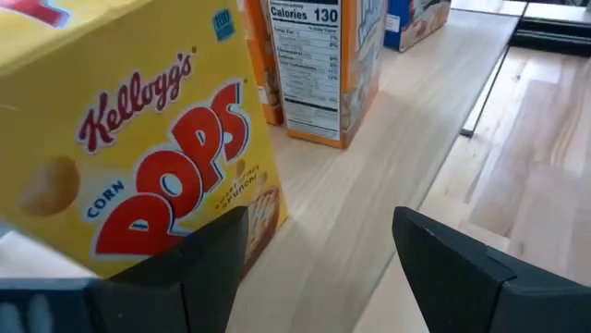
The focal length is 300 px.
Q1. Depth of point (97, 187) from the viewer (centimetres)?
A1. 6.8 centimeters, roughly.

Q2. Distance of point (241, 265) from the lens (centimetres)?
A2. Close to 9.6 centimeters.

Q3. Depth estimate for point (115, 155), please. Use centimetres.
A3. Approximately 6.9 centimeters.

